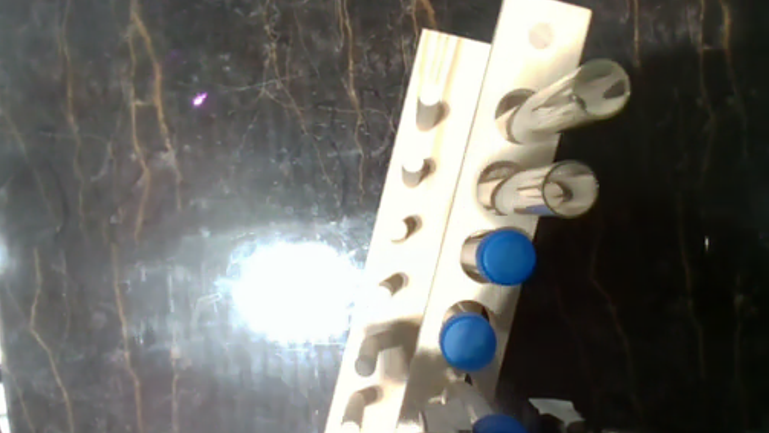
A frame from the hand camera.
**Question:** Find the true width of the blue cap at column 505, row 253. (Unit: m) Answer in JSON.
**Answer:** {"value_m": 0.021}

